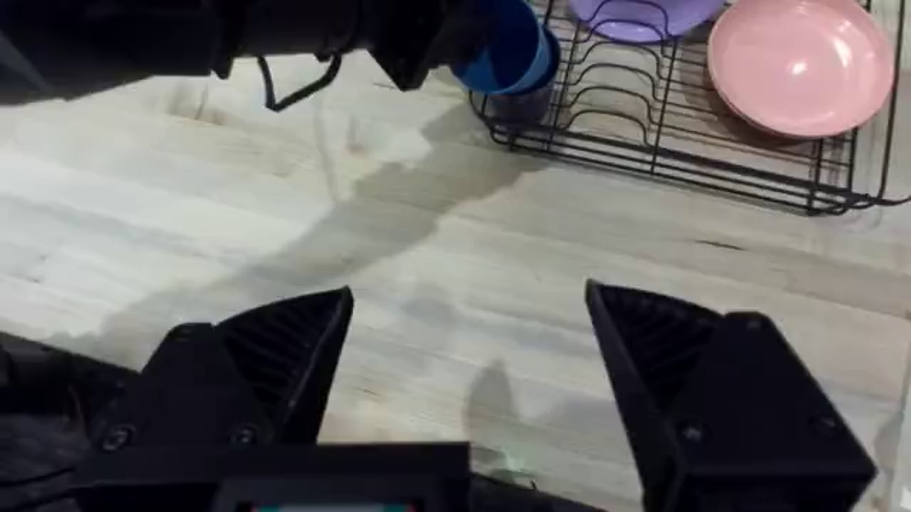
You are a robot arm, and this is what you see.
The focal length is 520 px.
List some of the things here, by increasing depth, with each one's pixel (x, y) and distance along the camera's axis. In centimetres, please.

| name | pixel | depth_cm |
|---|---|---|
| pink plate | [810, 68] | 54.5 |
| black wire dish rack | [655, 111] | 57.4 |

